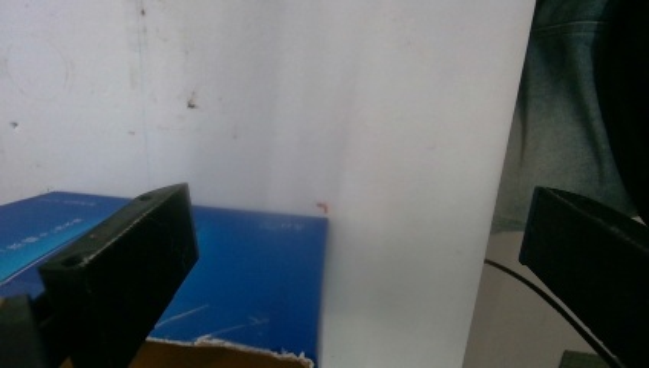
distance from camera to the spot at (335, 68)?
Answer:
about 25.8 cm
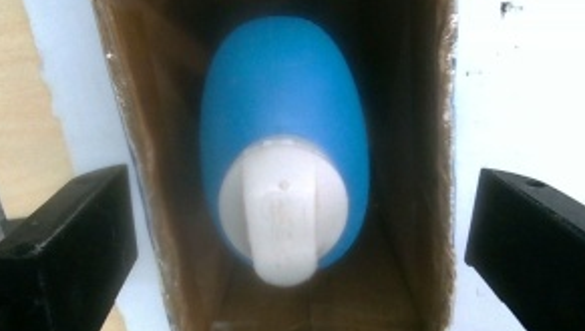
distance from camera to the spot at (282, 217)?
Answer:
about 11.0 cm
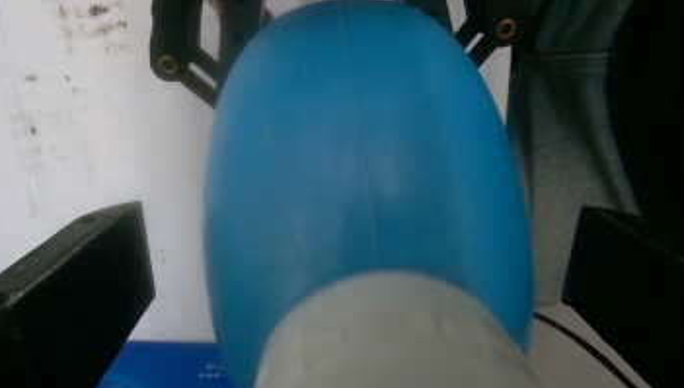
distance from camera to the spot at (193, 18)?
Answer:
about 10.0 cm
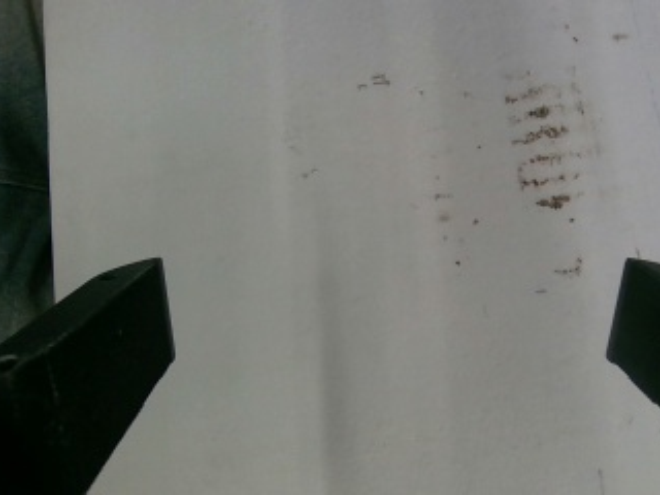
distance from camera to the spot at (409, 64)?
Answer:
about 22.2 cm
